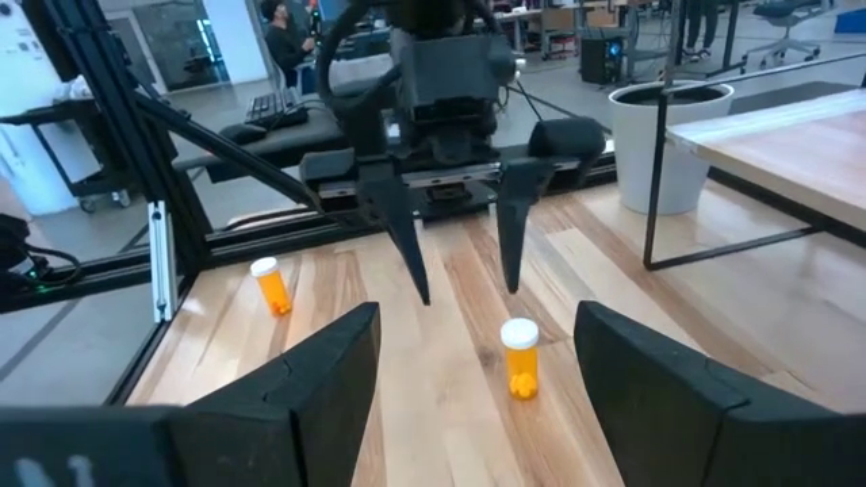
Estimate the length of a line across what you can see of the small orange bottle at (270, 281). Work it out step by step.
Physical size ≈ 6.7 cm
Edge pixels: (259, 259), (286, 312)
Size in the image = √((286 − 259)² + (312 − 259)²) = 59 px
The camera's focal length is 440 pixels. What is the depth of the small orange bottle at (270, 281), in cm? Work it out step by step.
Depth = focal length × physical size / size in the image = 440 × 6.7 / 59 = 50.0 cm
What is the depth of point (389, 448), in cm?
31.5
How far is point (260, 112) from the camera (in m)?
1.092
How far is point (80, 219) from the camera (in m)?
3.511
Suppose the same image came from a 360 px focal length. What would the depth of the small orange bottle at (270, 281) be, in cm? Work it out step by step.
Depth = focal length × physical size / size in the image = 360 × 6.7 / 59 = 40.9 cm
